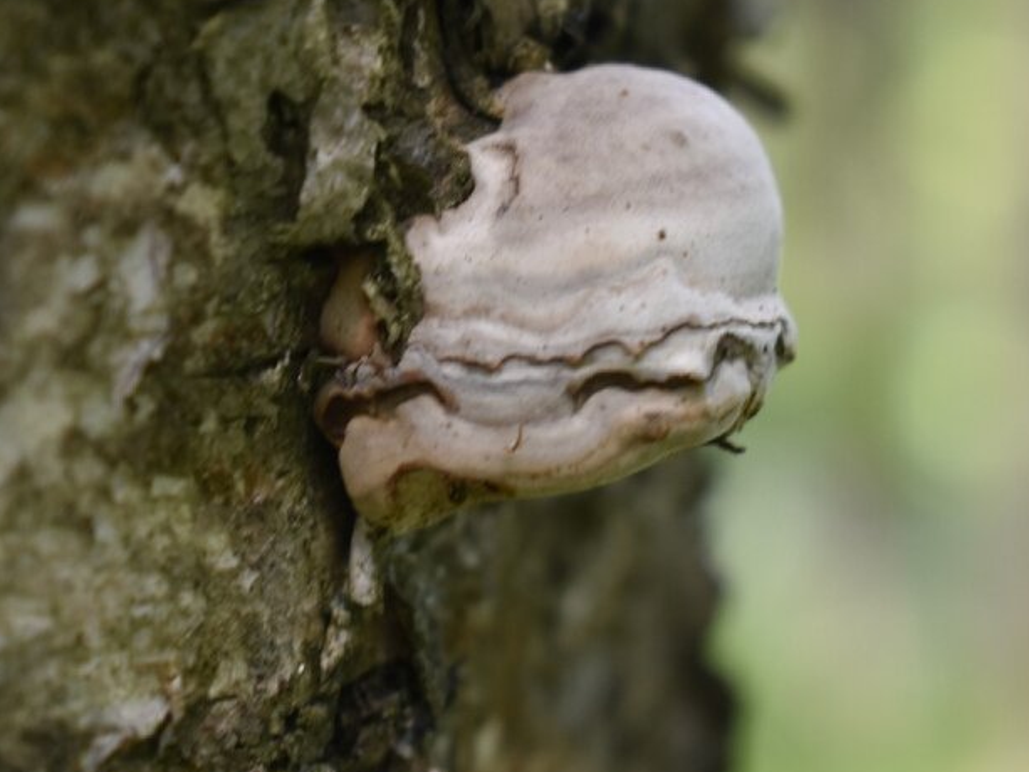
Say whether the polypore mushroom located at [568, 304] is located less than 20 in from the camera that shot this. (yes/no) yes
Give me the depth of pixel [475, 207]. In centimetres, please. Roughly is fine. 40 cm
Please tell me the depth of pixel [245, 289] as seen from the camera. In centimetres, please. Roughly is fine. 38 cm
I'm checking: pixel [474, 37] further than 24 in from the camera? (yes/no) no
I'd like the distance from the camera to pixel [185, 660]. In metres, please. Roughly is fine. 0.38 m
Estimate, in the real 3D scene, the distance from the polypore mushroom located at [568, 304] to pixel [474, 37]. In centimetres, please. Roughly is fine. 6 cm
